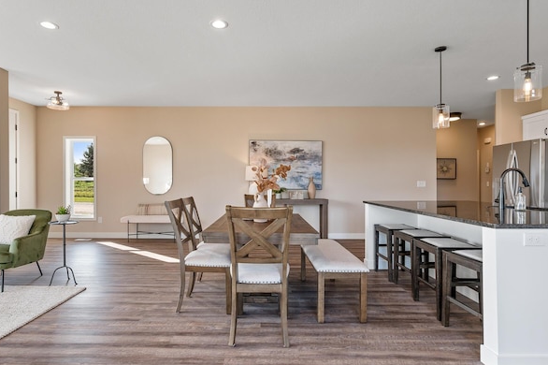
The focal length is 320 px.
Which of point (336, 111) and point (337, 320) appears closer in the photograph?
point (337, 320)

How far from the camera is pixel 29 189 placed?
602cm

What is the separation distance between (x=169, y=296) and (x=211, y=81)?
10.1ft

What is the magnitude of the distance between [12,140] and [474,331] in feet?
23.9

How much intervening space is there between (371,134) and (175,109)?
12.9ft

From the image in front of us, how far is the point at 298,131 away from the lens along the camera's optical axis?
627 cm

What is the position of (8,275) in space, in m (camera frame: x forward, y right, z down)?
(3.73, -3.16, 1.11)

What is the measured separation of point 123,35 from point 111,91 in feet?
7.42

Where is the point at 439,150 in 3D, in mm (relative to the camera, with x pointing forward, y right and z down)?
(7793, 4033, -788)

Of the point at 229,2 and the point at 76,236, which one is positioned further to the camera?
the point at 76,236

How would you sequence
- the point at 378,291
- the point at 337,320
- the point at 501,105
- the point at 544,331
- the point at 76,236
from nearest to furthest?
the point at 544,331
the point at 337,320
the point at 378,291
the point at 501,105
the point at 76,236

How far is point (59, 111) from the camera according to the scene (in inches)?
244

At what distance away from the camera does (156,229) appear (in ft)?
20.4

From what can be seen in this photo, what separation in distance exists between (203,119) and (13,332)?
4.61 metres

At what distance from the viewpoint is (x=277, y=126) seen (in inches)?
246

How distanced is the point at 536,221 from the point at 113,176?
21.1 feet

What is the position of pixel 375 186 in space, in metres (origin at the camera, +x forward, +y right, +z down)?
(6.34, 2.02, 0.08)

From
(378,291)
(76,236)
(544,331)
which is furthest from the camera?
(76,236)

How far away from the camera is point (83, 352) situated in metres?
2.06

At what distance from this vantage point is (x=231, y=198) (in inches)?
245

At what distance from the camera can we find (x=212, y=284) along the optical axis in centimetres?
342

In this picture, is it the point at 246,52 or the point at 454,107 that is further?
the point at 454,107

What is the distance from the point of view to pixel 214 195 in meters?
6.24
